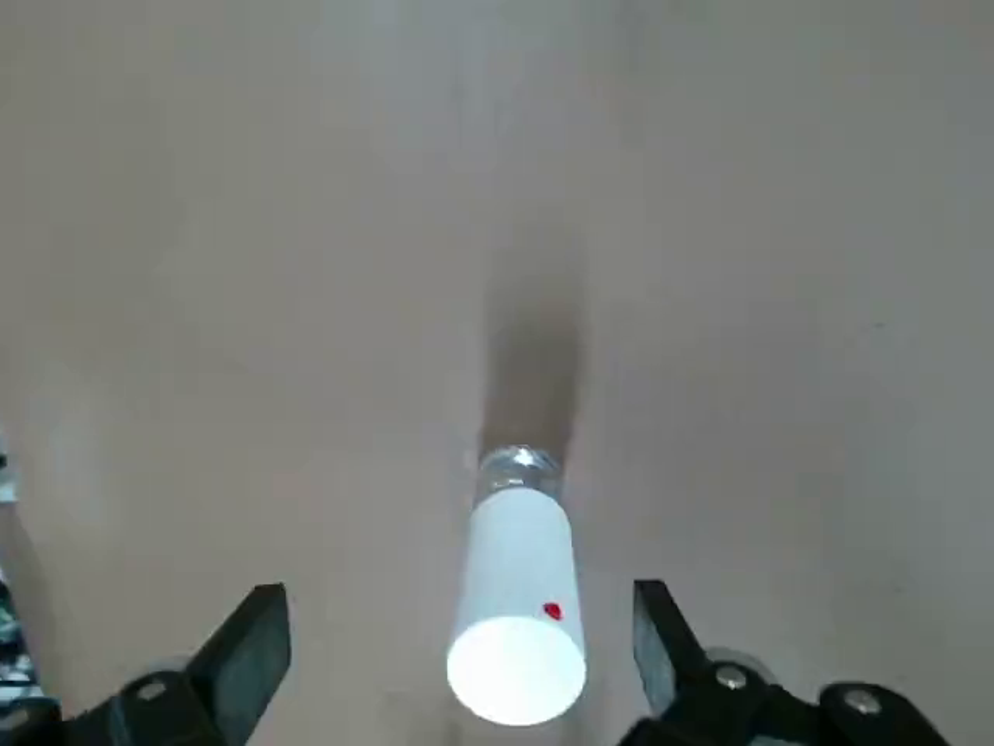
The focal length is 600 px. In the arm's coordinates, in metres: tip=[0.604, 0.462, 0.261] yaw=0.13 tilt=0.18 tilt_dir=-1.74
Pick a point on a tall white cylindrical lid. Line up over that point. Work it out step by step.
Tall white cylindrical lid: pixel (516, 653)
Where the gripper would land: (507, 349)
Error right in the picture ≈ 0.011 m
Error up in the picture ≈ -0.087 m
Picture right, in the arm's axes = (cos(yaw), sin(yaw)) = (cos(0.13), sin(0.13)) = (0.992, 0.130)
Picture up, in the arm's axes = (-sin(yaw), cos(yaw)) = (-0.130, 0.992)
Move = error right × picture right + error up × picture up = 0.011 × (0.992, 0.130) + (-0.087) × (-0.130, 0.992) = (0.022, -0.085) m
Target = tip + move = (0.604, 0.462) + (0.022, -0.085) = (0.626, 0.377) m
Length of the move = √(0.022² + (-0.085)²) = 0.088 m
Lined up to begin with (within 0.02 m)? 0.088 ≥ 0.02, so no
